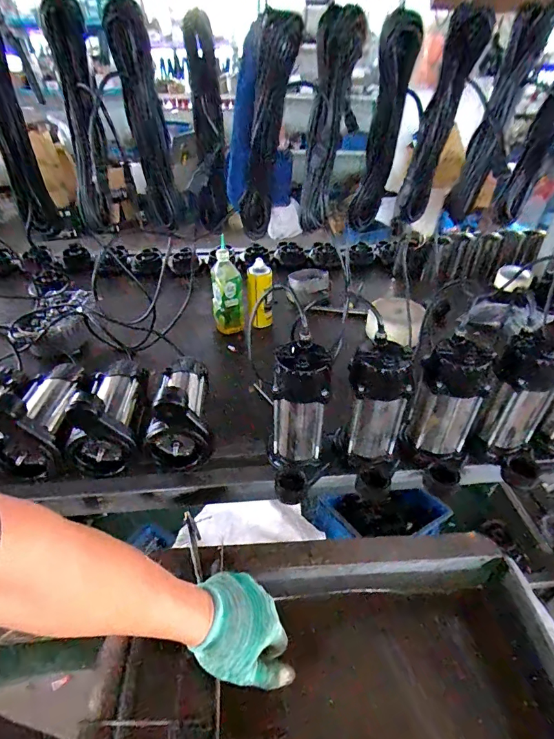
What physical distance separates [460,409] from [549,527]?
0.97m

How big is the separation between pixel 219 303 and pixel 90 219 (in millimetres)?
515

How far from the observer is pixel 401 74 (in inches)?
26.46

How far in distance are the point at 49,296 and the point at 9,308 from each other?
11.9 centimetres

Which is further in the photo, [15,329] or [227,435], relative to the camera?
[15,329]

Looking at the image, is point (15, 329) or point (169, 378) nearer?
point (169, 378)

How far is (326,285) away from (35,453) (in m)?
0.84

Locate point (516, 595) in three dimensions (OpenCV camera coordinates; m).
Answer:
(0.365, 0.344, 0.605)

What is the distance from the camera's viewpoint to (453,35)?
0.65 m

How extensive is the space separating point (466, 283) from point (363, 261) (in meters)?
0.37

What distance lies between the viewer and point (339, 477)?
0.71 metres

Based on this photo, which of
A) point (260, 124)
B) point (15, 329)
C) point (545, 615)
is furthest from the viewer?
point (15, 329)

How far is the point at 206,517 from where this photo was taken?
1.27m

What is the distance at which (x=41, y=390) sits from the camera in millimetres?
761

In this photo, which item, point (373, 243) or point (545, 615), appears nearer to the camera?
point (545, 615)

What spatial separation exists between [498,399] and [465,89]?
55.7cm

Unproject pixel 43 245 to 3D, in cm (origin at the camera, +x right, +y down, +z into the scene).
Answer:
(-75.5, -40.2, 128.7)

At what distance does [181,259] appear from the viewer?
1.35 m

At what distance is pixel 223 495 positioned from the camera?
2.350 feet

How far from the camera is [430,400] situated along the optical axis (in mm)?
646

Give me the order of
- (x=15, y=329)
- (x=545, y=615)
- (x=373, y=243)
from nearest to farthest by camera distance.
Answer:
(x=545, y=615), (x=15, y=329), (x=373, y=243)

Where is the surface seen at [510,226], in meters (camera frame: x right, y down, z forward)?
(0.782, -0.479, 1.327)

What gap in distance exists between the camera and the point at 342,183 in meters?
1.20
